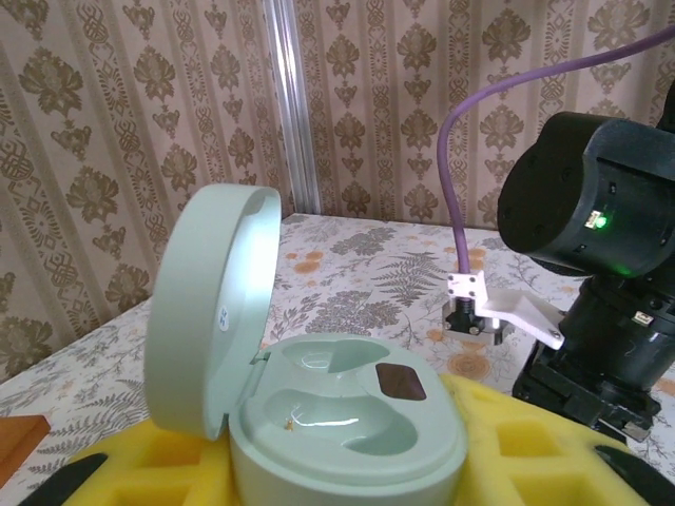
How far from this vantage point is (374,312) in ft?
1.63

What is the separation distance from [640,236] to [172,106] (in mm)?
616

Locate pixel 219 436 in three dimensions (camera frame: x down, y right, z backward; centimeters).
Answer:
(3.2, -2.1, -7.1)

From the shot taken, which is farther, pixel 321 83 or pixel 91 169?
pixel 321 83

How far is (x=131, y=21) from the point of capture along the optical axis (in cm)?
54.1

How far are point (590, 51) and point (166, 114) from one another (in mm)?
612

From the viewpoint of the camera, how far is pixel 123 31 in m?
0.53

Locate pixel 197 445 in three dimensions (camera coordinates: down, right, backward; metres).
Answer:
(0.033, -0.025, -0.070)

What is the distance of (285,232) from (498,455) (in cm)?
73.3

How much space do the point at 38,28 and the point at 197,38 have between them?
23.0 cm

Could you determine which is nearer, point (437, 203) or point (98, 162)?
point (98, 162)

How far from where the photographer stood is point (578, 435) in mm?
68

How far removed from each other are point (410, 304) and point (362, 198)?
0.39m

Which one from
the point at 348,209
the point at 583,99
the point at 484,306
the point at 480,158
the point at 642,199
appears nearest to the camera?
the point at 642,199

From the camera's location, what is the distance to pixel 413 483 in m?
0.06

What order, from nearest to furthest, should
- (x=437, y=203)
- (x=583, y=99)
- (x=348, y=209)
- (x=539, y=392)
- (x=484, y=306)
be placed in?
(x=539, y=392) → (x=484, y=306) → (x=583, y=99) → (x=437, y=203) → (x=348, y=209)

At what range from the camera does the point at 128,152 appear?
55.9 centimetres

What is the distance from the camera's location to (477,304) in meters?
0.26

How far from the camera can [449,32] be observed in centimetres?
64.5

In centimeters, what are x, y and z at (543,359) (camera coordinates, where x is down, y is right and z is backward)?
(5.9, 11.2, -22.6)

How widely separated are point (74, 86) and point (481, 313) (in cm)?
52.9

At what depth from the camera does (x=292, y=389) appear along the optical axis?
0.08m
